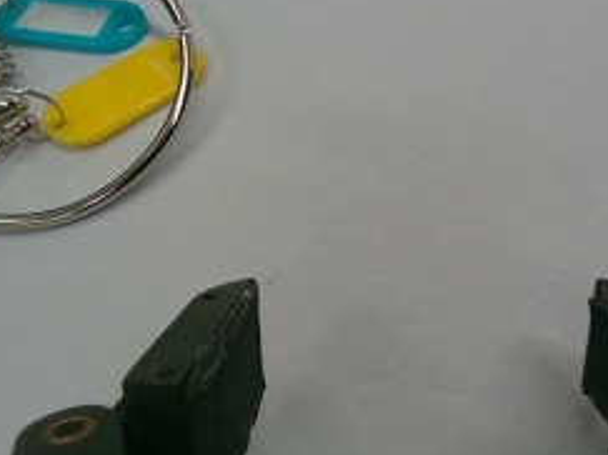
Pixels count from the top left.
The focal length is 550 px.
Prompt: Were the photo reflected across its vertical midline, where would the blue tag at x=126, y=26 end up, right or left?
Response: right

Prompt: If someone viewed this photo upside down, would the yellow tag at x=111, y=101 look higher than the blue tag at x=126, y=26 to them?
Response: yes

